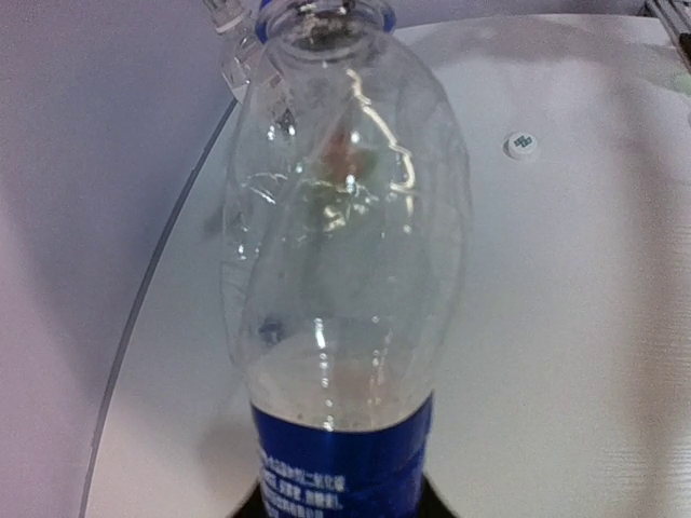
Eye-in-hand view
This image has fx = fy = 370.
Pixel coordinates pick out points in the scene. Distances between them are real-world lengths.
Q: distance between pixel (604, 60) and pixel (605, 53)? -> Estimated: 0.018 metres.
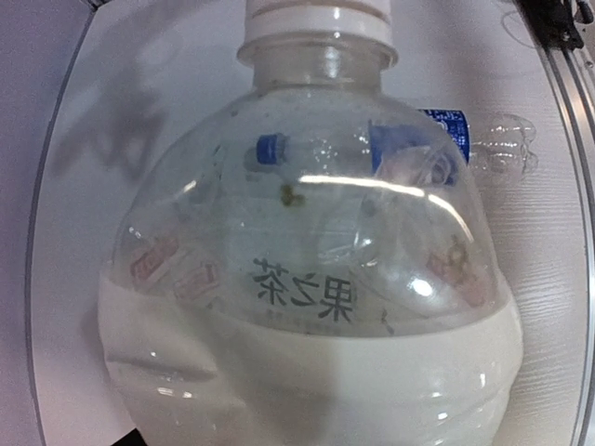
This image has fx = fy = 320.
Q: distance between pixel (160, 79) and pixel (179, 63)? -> Estimated: 0.032 metres.
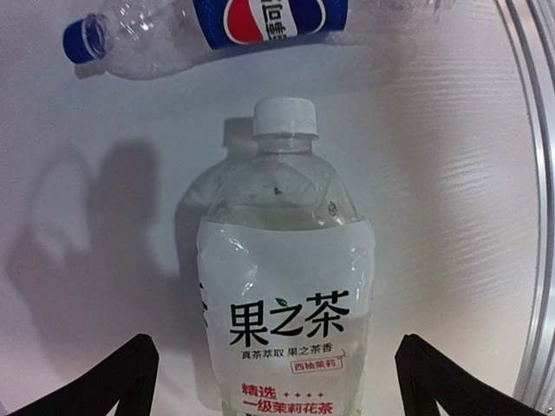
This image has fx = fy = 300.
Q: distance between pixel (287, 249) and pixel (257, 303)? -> Estimated: 0.025 metres.
